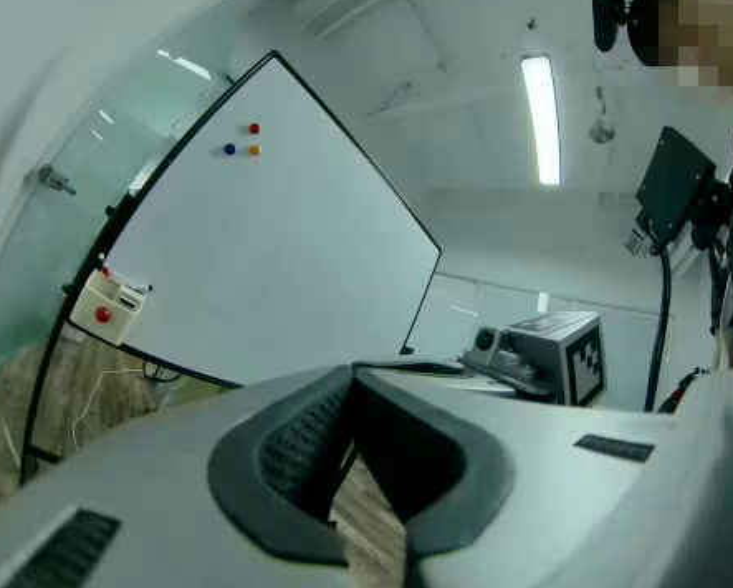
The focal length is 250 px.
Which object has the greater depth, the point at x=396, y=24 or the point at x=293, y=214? The point at x=396, y=24 is further.
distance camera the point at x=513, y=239 Close to 311.2 centimetres.
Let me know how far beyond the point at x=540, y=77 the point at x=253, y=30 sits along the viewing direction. Depth difference is 28.3 centimetres.
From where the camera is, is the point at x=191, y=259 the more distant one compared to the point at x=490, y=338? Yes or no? Yes.
